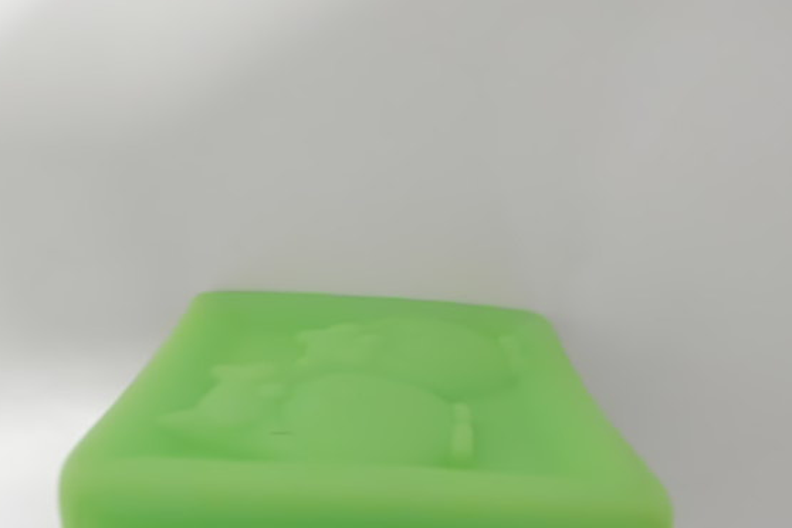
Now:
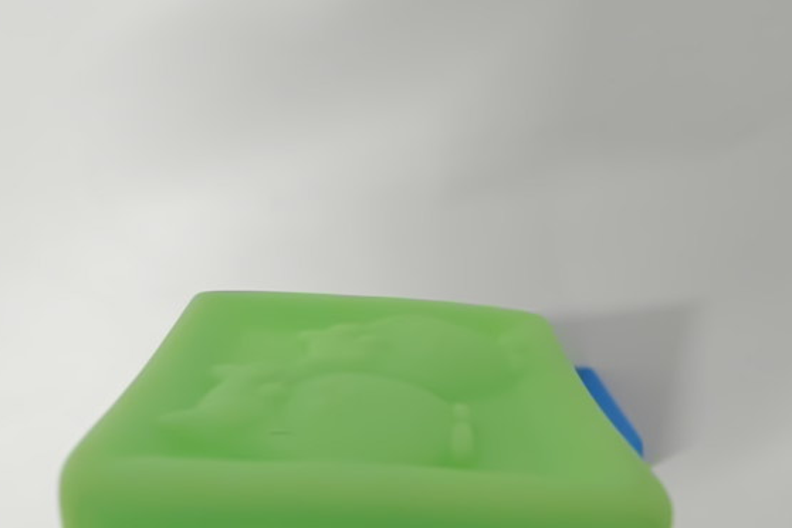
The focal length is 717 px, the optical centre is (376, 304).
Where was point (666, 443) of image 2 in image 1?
out of view
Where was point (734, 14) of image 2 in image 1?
out of view
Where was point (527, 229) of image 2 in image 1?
out of view
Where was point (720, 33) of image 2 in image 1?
out of view
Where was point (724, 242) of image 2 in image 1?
out of view
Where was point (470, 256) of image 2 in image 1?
out of view
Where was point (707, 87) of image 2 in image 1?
out of view
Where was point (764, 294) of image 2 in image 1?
out of view
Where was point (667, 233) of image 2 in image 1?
out of view
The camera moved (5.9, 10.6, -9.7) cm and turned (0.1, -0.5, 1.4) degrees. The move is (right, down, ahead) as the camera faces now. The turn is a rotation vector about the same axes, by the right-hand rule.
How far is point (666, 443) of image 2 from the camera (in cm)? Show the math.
In image 1: out of view, so can't triangulate
Depth by eye ≈ 25.5 cm
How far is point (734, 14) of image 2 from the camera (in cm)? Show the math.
In image 1: out of view, so can't triangulate
Depth by eye ≈ 21.3 cm
